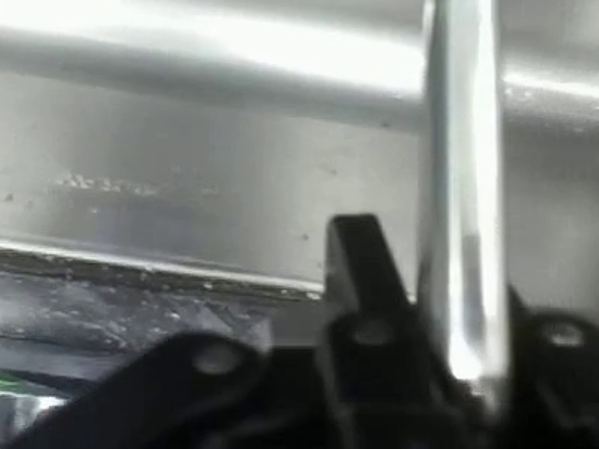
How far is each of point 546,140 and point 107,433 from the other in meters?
0.41

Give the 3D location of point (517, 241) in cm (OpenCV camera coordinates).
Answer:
(8.8, 0.7, 45.5)

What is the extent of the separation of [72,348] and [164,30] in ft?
0.45

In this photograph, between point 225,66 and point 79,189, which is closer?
point 79,189

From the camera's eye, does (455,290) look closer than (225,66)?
Yes

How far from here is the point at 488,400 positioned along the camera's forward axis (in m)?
0.14

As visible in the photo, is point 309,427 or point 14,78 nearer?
point 309,427

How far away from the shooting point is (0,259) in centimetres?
38.8

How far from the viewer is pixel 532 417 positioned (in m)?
0.13

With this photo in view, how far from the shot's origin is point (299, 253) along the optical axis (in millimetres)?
417

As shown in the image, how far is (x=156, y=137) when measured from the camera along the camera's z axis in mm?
436

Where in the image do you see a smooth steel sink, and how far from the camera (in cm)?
(95, 66), 44.9 cm

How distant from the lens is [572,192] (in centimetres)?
47.8

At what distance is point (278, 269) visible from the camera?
409mm

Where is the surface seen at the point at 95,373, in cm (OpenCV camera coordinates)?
(-7.9, 5.7, 42.0)

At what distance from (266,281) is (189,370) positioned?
286mm

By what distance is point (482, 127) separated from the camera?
0.463 ft

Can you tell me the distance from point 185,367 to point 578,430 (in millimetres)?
41
